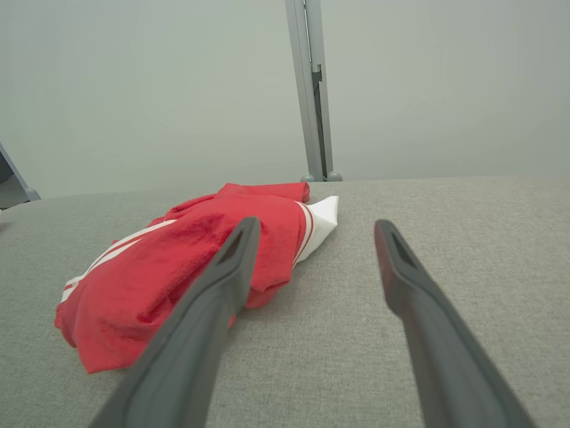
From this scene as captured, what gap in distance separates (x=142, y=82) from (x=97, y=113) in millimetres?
179

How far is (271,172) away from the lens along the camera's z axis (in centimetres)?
77.0

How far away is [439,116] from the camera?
0.596 metres

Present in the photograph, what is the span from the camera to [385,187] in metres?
0.399

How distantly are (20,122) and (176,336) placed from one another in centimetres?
114.0

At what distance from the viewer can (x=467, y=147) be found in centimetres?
61.5

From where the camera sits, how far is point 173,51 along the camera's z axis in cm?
66.4

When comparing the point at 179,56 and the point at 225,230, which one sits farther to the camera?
the point at 179,56

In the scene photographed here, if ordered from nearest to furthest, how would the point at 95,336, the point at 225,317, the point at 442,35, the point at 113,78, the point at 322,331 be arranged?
the point at 225,317, the point at 95,336, the point at 322,331, the point at 442,35, the point at 113,78

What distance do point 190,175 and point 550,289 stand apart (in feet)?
2.650

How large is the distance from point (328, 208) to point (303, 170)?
0.457m

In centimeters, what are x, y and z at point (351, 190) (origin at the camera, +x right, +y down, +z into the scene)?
(9.4, -3.4, 40.4)

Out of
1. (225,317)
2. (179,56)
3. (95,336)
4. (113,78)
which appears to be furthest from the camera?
(113,78)

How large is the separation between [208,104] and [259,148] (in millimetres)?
156

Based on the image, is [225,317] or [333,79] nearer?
[225,317]

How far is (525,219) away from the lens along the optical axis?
0.280 m

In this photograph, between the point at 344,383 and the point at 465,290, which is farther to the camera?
the point at 465,290

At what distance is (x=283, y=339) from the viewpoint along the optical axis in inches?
8.48

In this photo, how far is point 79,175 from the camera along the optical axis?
3.100ft

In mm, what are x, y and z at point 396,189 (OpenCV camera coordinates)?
(156, -35, 390)

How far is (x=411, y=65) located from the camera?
561 millimetres

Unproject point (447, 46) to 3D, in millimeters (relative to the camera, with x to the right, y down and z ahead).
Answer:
(318, -330, 524)

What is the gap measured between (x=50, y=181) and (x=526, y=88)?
4.377 ft
